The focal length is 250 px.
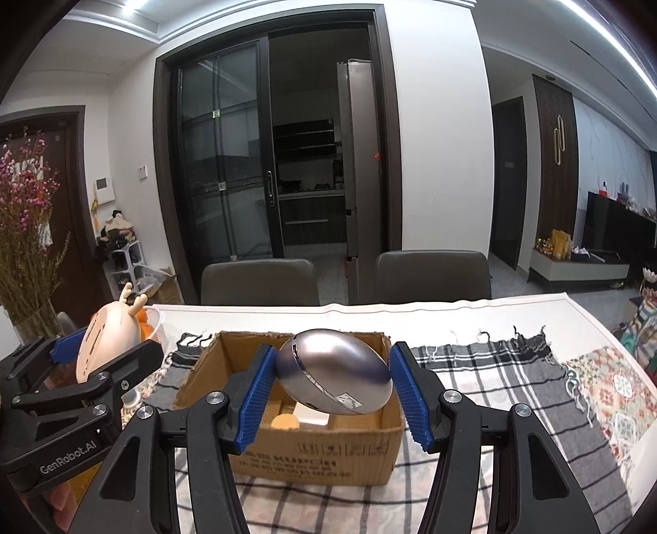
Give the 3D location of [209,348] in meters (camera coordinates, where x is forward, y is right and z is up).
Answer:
(0.297, -0.162, -0.087)

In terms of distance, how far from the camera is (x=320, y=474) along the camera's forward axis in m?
0.224

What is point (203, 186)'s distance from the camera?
1.447m

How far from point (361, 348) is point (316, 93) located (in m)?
3.656

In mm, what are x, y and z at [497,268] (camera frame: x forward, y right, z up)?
(2543, 1950, 177)

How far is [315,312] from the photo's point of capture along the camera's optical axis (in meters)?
0.649

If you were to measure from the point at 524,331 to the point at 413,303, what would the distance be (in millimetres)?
312

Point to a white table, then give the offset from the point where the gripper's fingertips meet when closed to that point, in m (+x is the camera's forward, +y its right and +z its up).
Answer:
(411, 312), offset (0.485, 0.197, -0.038)

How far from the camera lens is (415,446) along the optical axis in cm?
29.2

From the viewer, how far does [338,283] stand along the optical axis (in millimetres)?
2387

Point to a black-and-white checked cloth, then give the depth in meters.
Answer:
(485, 370), 0.402 meters

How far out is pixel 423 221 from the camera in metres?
1.357

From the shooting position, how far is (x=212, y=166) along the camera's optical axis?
138.7 centimetres

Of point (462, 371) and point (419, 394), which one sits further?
point (462, 371)

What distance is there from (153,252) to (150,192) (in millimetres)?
452

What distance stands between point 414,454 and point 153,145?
6.554 ft

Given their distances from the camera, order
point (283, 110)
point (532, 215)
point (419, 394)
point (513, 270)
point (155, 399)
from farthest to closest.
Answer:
point (283, 110)
point (513, 270)
point (532, 215)
point (155, 399)
point (419, 394)

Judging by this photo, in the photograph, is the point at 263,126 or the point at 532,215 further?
the point at 532,215

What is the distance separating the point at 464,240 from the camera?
1.381 meters

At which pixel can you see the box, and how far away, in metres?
(312, 448), 0.194 metres
